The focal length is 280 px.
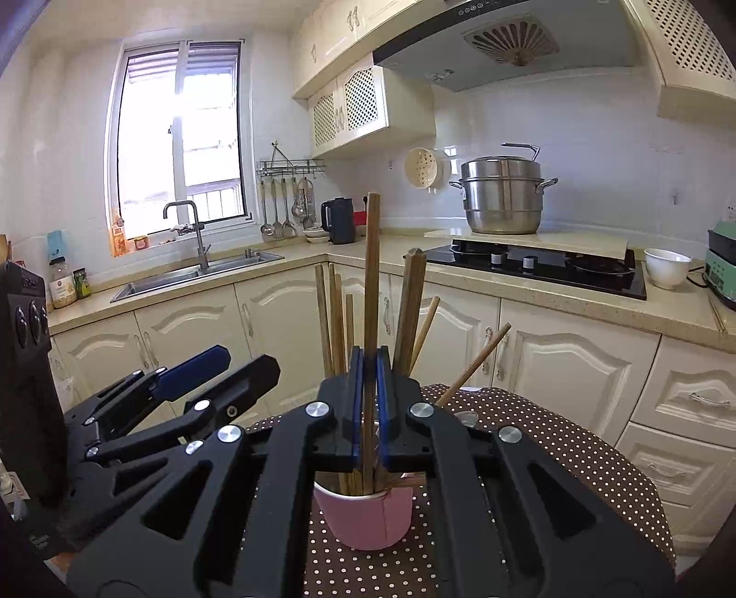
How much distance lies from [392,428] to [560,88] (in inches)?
51.81

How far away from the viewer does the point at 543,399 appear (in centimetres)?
56.5

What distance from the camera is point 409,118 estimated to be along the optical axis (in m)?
1.206

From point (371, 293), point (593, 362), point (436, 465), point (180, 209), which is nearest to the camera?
point (436, 465)

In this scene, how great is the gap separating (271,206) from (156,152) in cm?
85.4

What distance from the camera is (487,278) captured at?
0.660 meters

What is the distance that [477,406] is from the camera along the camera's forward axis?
35.4 centimetres

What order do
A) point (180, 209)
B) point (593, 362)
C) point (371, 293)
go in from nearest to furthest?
point (371, 293)
point (593, 362)
point (180, 209)

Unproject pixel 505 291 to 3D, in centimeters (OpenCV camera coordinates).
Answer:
(31.1, 1.2, 60.5)

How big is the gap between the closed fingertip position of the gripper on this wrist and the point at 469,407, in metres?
0.296

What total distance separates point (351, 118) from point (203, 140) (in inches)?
37.36

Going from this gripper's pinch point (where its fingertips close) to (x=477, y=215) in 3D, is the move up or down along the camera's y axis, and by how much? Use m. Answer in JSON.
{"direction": "up", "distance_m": 0.266}

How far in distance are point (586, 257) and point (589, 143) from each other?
558 mm

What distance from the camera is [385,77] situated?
108.4cm

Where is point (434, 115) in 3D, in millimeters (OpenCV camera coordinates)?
(339, -894, 1277)

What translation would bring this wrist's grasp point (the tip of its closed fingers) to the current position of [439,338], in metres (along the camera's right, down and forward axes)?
(0.206, 0.120, 0.698)

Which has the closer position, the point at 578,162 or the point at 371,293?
the point at 371,293

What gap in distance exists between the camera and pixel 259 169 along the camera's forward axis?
1580 mm

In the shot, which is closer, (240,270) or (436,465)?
(436,465)

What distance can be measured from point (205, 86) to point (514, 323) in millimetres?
2103

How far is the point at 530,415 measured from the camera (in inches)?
12.24

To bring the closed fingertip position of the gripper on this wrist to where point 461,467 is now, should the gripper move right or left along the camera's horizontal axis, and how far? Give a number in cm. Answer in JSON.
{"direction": "right", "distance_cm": 2.2}

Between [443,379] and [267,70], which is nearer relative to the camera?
[443,379]

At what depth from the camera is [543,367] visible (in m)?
0.560

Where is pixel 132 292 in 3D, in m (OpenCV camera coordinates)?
(-1.035, 0.026, 0.924)

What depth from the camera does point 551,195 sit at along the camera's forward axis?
3.125 ft

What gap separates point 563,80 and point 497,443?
1.318 meters
